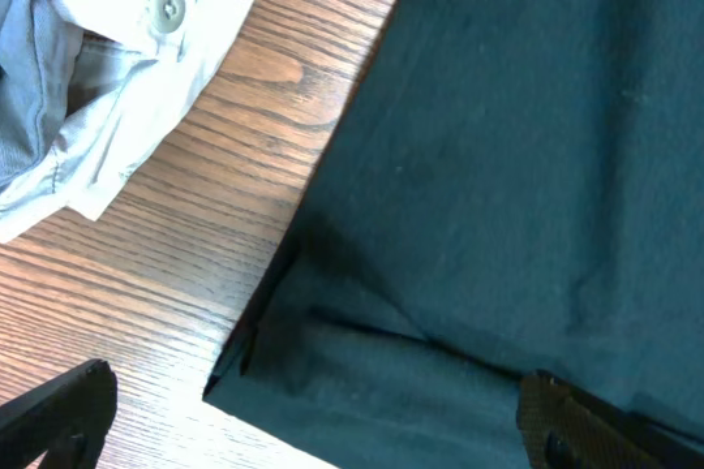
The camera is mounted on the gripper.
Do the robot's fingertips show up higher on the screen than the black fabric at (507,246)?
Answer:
No.
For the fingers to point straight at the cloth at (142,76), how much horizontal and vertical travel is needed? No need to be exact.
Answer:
Left: 3 inches, then up: 2 inches.
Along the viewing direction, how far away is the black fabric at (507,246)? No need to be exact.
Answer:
8 inches.
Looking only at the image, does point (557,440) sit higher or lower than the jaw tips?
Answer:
Lower.
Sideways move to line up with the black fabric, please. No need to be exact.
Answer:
Right: 4 inches.
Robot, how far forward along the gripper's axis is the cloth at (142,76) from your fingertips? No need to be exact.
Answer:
4 inches.
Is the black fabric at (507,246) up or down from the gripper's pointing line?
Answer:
Down.
